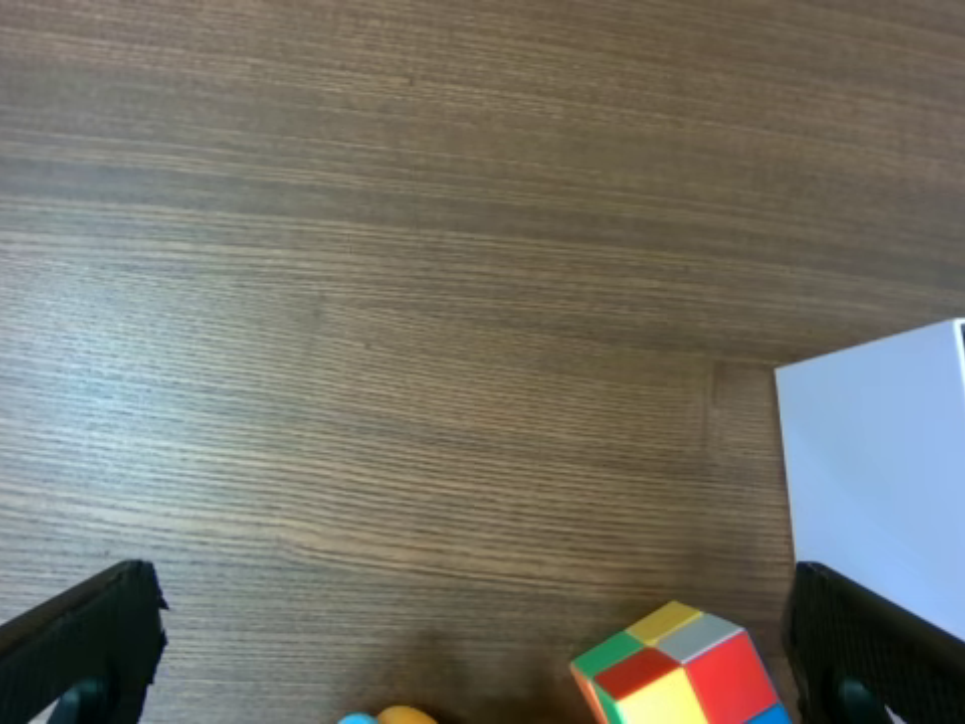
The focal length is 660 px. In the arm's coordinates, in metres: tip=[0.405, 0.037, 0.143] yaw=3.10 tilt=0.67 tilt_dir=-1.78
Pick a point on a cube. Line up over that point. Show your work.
Cube: pixel (686, 674)
Where the gripper would land: (420, 533)
Error right in the image: about 0.082 m
Error up in the image: about -0.040 m
Image right, in the arm's axes = (cos(yaw), sin(yaw)) = (cos(3.10), sin(3.10)) = (-0.999, 0.042)
Image up, in the arm's axes = (-sin(yaw), cos(yaw)) = (-0.042, -0.999)
Move = error right * image right + error up * image up = 0.082 * (-0.999, 0.042) + (-0.040) * (-0.042, -0.999) = (-0.080, 0.043) m
Goal = tip + move = (0.405, 0.037) + (-0.080, 0.043) = (0.325, 0.080) m
Distance to move = sqrt((-0.080)^2 + 0.043^2) = 0.091 m
Lined up before the move (within 0.02 m)? 0.091 >= 0.02, so no
